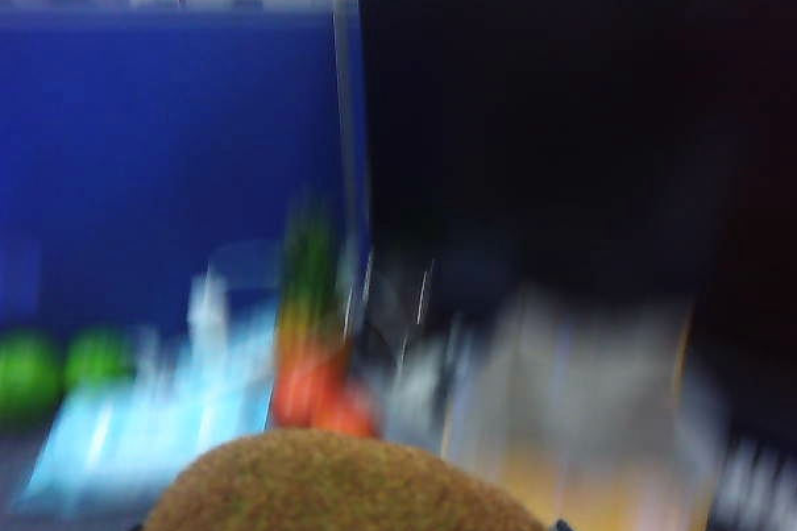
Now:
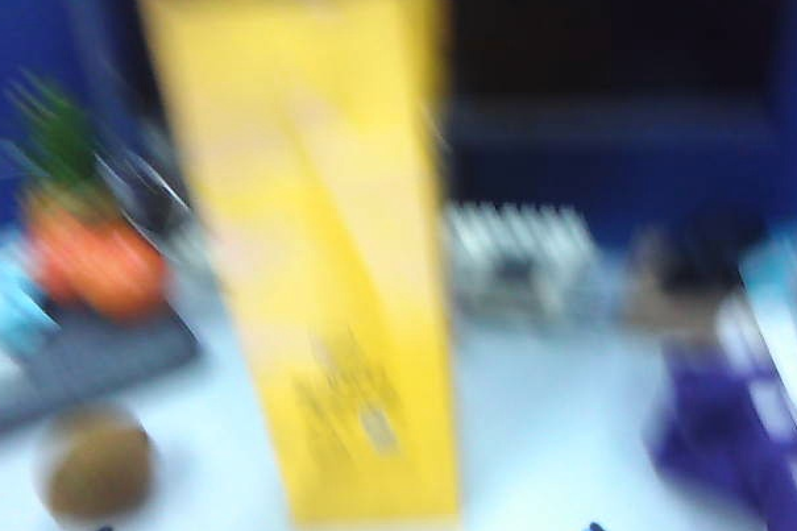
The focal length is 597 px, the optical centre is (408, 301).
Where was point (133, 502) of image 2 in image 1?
out of view
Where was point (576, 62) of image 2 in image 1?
out of view
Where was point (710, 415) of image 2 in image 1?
out of view
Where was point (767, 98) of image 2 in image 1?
out of view
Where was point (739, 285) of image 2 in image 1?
out of view
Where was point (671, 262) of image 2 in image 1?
out of view
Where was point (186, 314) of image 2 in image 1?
hidden
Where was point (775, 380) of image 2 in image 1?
out of view
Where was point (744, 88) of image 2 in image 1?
out of view
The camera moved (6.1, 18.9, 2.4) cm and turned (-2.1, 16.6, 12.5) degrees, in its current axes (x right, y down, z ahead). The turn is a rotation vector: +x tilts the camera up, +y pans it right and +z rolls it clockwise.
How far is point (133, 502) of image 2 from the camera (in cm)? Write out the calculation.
Match in image 1: out of view, so can't triangulate
Depth ≈ 35.1 cm
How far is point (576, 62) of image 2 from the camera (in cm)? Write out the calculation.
Match in image 1: out of view, so can't triangulate
Depth ≈ 46.1 cm
